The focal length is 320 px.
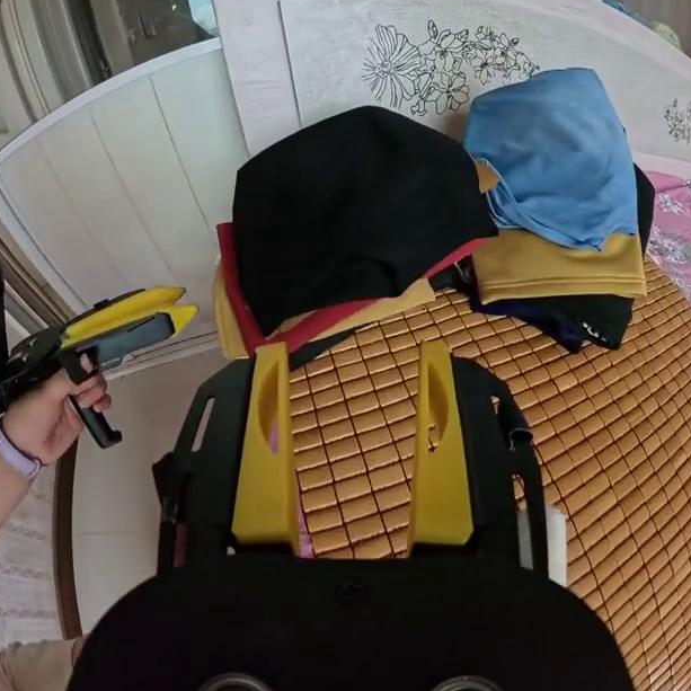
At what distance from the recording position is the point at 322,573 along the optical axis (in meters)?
0.047

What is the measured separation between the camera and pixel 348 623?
1.55 inches

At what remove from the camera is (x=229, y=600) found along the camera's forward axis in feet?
0.139

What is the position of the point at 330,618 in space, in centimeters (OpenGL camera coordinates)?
(-0.3, -4.5, -4.0)

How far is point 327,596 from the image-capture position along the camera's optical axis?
44 millimetres

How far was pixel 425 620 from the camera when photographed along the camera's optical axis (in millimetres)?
39

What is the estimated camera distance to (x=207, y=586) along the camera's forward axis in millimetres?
44

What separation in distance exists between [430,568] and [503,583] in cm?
1.4

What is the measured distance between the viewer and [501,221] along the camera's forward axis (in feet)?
1.210

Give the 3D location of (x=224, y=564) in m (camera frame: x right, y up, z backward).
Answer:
(-0.022, -0.040, -0.048)

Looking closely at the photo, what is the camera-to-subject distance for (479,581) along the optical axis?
0.044 metres

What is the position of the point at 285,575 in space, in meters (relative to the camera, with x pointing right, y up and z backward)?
(-0.011, -0.040, -0.047)

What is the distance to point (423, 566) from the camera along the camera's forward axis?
4.7 cm
